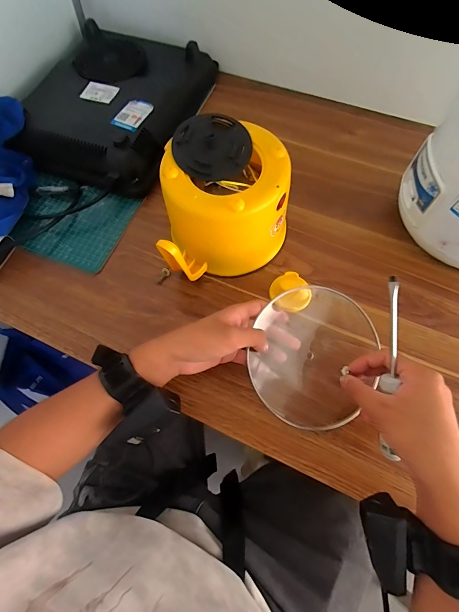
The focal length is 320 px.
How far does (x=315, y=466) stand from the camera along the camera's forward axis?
0.35 meters

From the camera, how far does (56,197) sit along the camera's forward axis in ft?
1.67

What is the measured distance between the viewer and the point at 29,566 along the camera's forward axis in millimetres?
243

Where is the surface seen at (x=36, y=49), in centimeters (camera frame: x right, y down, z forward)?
(-35.6, -47.2, 57.7)

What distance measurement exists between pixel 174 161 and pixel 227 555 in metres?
0.49

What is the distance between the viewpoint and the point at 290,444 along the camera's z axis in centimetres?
36.1

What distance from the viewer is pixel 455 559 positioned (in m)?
0.24

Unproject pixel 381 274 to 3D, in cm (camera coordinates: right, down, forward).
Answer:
(21.0, -4.4, 44.0)

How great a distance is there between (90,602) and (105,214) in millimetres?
455

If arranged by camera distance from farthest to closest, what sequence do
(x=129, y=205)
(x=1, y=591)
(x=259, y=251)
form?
(x=129, y=205) → (x=259, y=251) → (x=1, y=591)

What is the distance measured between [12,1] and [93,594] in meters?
0.78

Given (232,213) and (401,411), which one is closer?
(401,411)

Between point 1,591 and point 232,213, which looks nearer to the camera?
point 1,591

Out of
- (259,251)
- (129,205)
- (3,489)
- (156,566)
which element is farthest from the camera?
(129,205)

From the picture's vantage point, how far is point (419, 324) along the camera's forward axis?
407 mm

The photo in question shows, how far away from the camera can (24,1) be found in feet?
1.67

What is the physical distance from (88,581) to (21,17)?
782mm

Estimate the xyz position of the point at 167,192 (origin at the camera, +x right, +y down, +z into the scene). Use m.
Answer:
(-0.074, -0.135, 0.376)

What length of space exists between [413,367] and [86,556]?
0.35 meters

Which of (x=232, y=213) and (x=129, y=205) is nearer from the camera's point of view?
(x=232, y=213)

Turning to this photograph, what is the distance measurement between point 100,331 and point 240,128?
12.31 inches

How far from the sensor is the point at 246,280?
17.51 inches

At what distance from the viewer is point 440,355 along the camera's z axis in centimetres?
38.7
